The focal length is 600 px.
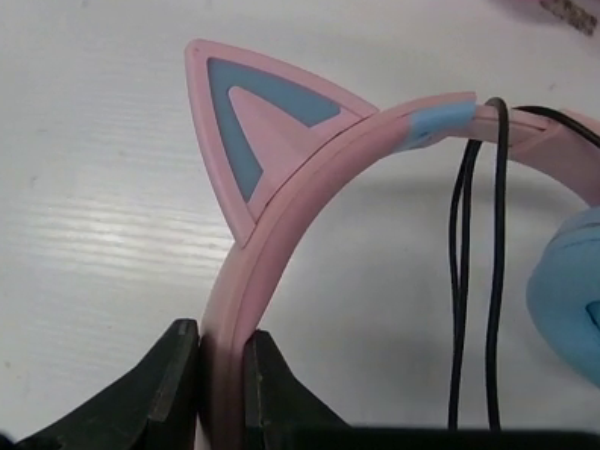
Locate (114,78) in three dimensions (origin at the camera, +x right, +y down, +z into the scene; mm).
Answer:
(-97, -76, 308)

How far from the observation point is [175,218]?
0.301 m

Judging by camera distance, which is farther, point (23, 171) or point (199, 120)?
point (23, 171)

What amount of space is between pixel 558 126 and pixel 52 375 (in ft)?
0.841

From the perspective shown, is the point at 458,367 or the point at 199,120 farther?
the point at 458,367

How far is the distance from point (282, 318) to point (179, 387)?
0.636 feet

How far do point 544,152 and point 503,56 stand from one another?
0.136 meters

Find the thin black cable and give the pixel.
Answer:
(462,282)

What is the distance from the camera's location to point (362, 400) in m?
0.290

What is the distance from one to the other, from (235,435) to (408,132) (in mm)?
86

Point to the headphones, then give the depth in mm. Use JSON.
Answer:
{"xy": [367, 144], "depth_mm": 151}

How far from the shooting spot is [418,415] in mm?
289

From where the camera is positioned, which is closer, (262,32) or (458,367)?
(458,367)

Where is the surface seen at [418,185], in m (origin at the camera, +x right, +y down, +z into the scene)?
(0.057, -0.019, 0.299)

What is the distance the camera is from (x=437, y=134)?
16.2 centimetres

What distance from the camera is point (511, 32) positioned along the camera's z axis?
305 mm

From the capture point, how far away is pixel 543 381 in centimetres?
28.9

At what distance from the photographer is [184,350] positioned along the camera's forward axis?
121 millimetres

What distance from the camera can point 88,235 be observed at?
0.988 ft
